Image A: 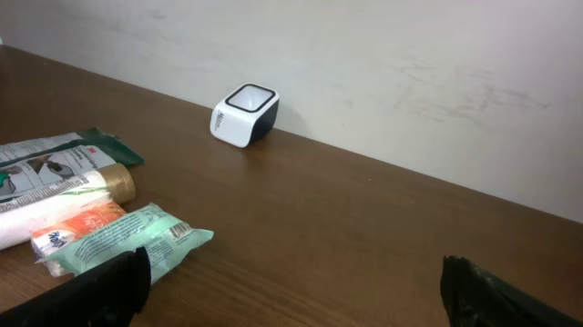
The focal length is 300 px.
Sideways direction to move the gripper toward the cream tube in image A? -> left
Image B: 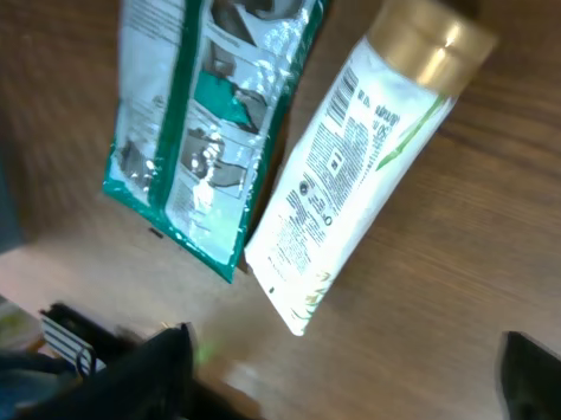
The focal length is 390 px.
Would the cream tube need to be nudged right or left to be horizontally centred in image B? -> left
